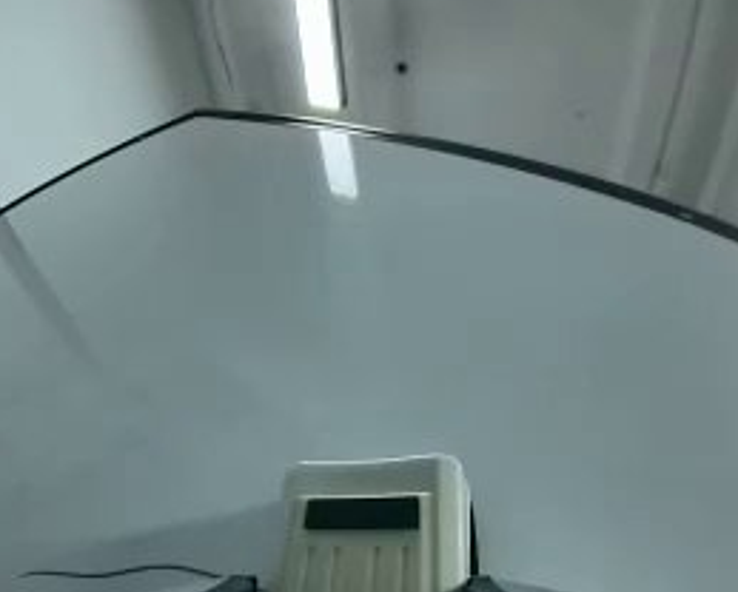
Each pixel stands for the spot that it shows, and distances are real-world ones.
Determine the distance from the spot at <329, 587> to the spot at <440, 547>.
About 2.8cm
Report the depth value at the spot at <425, 516>.
About 9.2cm
Report the depth value at the spot at <369, 582>.
About 8.6cm
the spot at <329, 587> further than 20cm from cam
Answer yes or no.
No
So is the spot at <505, 58> further from the camera than 70cm, would you say? Answer yes or no.
Yes
Figure out whether the spot at <568, 81> or the spot at <440, 547> is nearer the camera.
The spot at <440, 547>
